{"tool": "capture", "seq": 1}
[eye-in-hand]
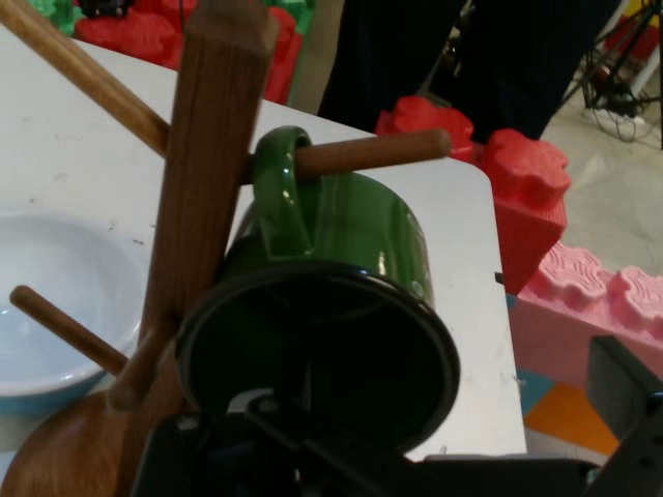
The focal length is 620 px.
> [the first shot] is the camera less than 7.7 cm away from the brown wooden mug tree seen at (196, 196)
No
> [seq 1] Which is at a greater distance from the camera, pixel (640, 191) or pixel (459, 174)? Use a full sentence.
In terms of distance to the camera, between pixel (640, 191) and pixel (459, 174) the larger belongs to pixel (640, 191).
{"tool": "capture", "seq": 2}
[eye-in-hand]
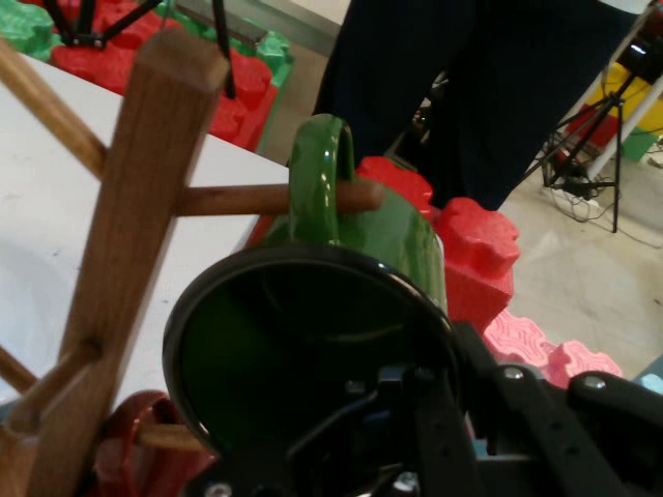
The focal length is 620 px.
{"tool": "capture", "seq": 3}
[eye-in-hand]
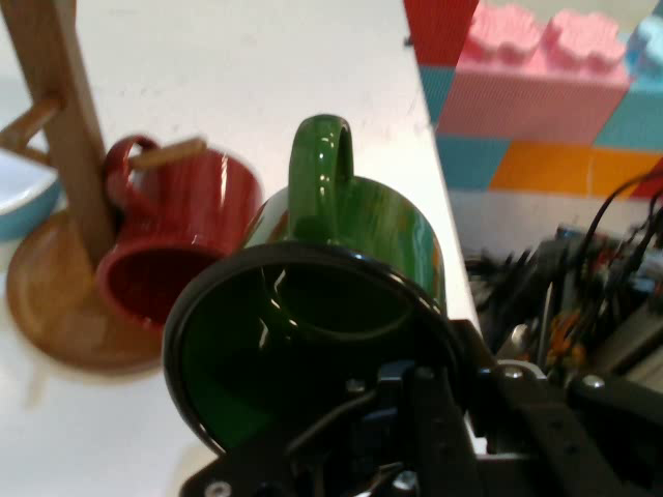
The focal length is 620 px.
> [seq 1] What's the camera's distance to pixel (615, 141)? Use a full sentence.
Along the camera's viewing axis, pixel (615, 141) is 235.3 cm out.
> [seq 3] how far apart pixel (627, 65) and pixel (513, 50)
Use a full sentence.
The vector from pixel (627, 65) to pixel (513, 50) has a length of 22.4 cm.
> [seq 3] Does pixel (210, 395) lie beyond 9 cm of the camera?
Yes
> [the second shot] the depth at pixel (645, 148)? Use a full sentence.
Seen from the camera, pixel (645, 148) lies at a depth of 317.4 cm.
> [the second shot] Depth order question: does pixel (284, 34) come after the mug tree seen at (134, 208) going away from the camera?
Yes
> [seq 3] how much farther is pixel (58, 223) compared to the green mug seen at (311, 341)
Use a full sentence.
The front-to-back separation from the green mug seen at (311, 341) back to pixel (58, 223) is 24.1 cm.
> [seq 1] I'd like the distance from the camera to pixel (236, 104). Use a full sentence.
The z-distance from the camera to pixel (236, 104) is 17.0 cm.
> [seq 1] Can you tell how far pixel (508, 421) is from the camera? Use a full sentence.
In camera coordinates, pixel (508, 421) has a depth of 49.8 cm.
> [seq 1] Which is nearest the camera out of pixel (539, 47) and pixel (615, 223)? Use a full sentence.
Of pixel (539, 47) and pixel (615, 223), the one in front from the camera's view is pixel (539, 47).
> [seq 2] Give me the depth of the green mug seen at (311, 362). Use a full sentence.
Relative to the camera, the green mug seen at (311, 362) sits at a depth of 22.0 cm.
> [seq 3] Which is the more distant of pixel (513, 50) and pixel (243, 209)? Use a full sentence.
Checking pixel (513, 50) against pixel (243, 209), the farther from the camera turns out to be pixel (513, 50).
